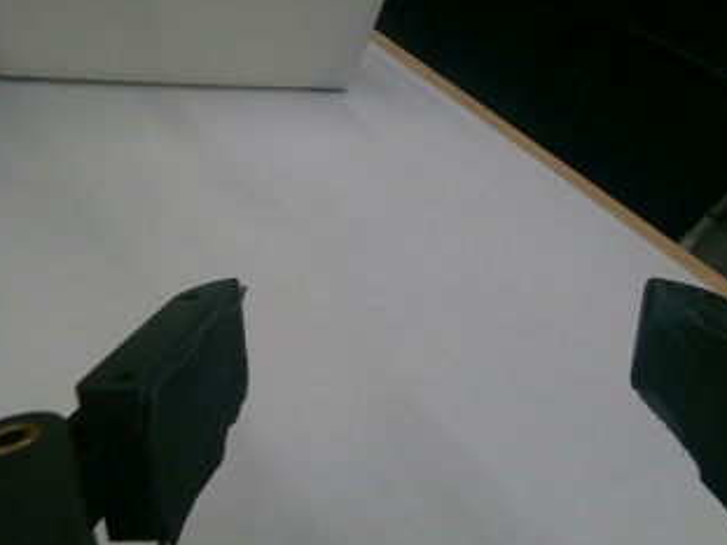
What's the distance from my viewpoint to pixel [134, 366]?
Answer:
6.8 cm
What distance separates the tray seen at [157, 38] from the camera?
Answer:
31.1 cm
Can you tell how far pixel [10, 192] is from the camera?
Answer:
22.5 cm
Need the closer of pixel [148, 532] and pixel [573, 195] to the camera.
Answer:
Pixel [148, 532]
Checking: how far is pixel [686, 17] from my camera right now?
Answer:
150.3 cm
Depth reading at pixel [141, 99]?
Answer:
31.8 cm
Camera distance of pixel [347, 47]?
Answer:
39.7 cm
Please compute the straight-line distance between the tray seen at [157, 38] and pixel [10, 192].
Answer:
13.9 cm
